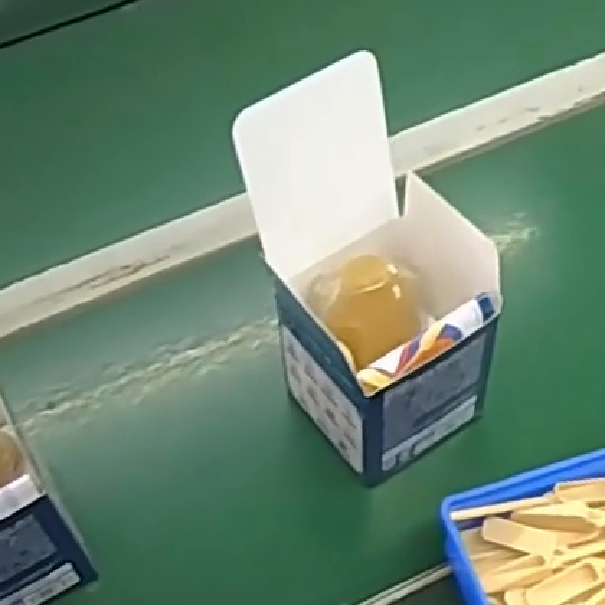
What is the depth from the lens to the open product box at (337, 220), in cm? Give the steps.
Opposite edges: (249, 105), (456, 433)
True size across the view ≈ 19.1 cm
Apparent size = sqrt((456 - 249)^2 + (433 - 105)^2) = 388 px
Focal length ≈ 890 px
Distance from the camera = focal length * true size / apparent size = 890 * 19.1 / 388 = 43.8 cm
